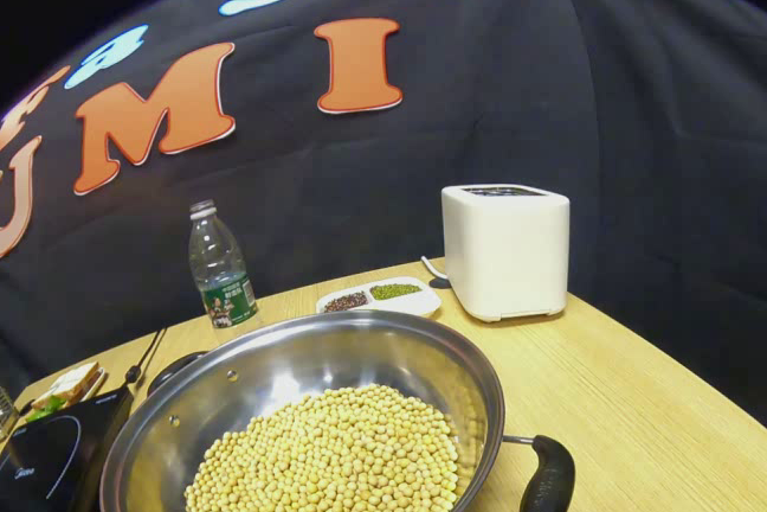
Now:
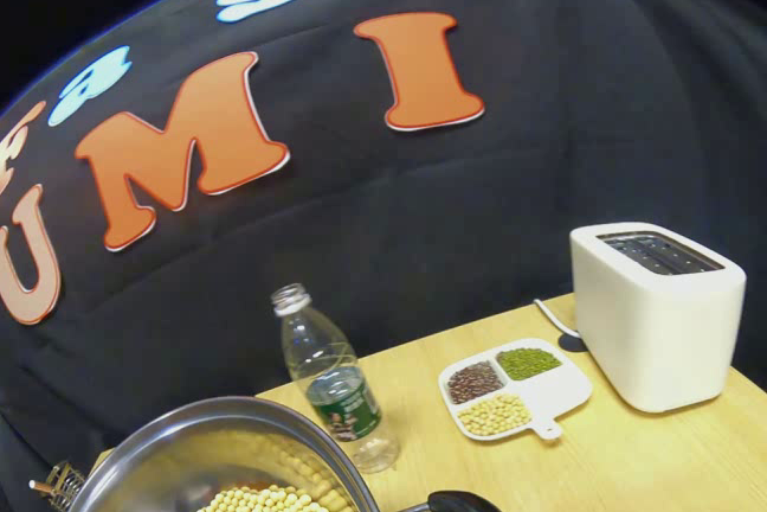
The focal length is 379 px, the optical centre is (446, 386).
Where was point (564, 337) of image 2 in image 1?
[435, 279]
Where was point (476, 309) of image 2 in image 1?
[370, 262]
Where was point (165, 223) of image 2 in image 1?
[125, 174]
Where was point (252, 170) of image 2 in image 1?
[204, 136]
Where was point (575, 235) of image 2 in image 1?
[446, 190]
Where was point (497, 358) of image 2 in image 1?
[371, 289]
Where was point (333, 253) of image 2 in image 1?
[254, 208]
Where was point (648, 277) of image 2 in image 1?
[480, 200]
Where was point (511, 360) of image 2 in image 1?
[381, 290]
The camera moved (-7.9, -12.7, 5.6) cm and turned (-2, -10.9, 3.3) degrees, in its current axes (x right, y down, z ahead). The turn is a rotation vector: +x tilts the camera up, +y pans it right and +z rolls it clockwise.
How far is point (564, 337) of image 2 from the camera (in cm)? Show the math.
Match in image 1: (435, 279)
Lens distortion: too large to triangulate
Estimated depth ≈ 47.7 cm
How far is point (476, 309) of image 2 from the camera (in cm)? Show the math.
Match in image 1: (370, 262)
Lens distortion: too large to triangulate
Estimated depth ≈ 63.9 cm
